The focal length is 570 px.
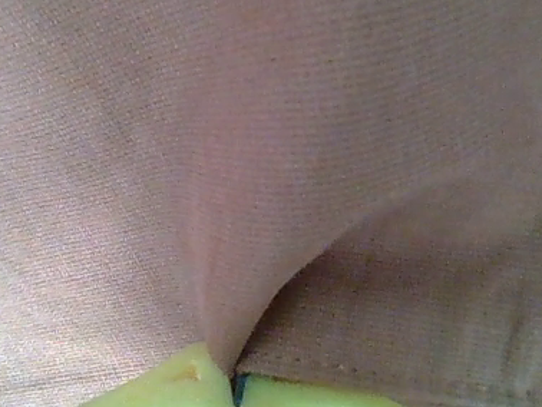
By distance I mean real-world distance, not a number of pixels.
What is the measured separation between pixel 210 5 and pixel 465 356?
65 mm

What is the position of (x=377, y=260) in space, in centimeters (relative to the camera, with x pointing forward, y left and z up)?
(8.6, -1.6, -0.8)

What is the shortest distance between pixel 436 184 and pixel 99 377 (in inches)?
2.92

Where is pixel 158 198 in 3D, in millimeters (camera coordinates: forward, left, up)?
(87, 18, 1)

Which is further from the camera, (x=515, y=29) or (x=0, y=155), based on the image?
(x=0, y=155)

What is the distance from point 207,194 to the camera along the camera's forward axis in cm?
8.1

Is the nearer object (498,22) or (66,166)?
(498,22)

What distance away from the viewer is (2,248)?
0.327 feet

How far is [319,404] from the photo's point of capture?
7.3 cm

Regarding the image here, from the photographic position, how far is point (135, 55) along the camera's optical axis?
0.077 meters

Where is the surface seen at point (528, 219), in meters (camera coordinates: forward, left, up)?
(0.082, -0.036, -0.002)

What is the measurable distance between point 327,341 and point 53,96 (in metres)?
0.056

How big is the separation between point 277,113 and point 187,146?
0.017 metres

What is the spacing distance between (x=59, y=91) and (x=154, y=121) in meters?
0.015

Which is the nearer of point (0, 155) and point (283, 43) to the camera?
point (283, 43)

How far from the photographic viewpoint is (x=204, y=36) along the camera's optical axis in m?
0.073

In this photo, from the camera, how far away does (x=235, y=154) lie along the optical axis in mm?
76

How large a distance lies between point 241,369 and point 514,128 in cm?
5.0

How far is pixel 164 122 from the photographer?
0.266ft

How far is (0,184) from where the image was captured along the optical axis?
93mm

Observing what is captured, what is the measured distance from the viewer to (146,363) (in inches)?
4.15
